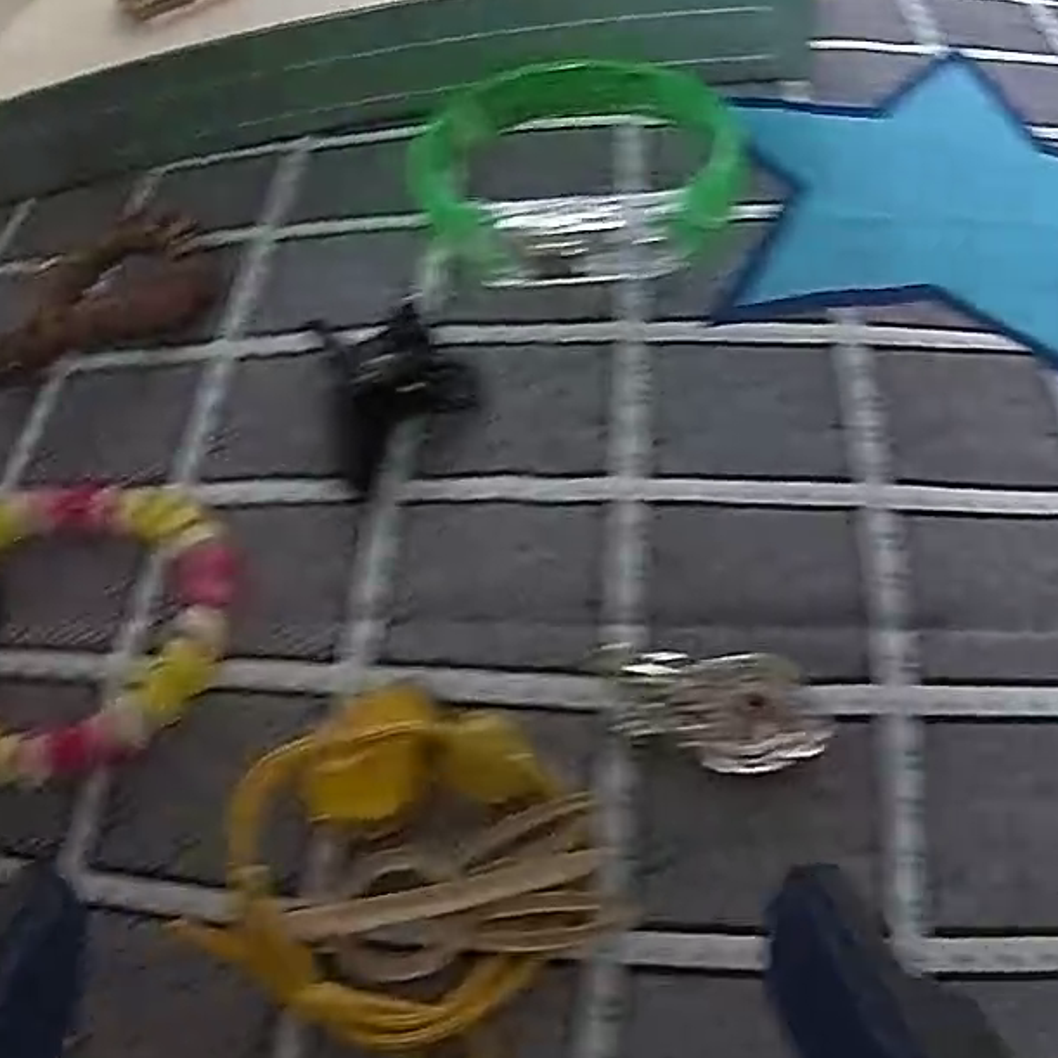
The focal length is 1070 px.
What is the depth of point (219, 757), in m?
0.172
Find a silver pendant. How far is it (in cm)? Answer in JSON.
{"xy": [743, 716], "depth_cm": 15.4}
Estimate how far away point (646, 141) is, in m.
0.236
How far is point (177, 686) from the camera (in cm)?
17.8
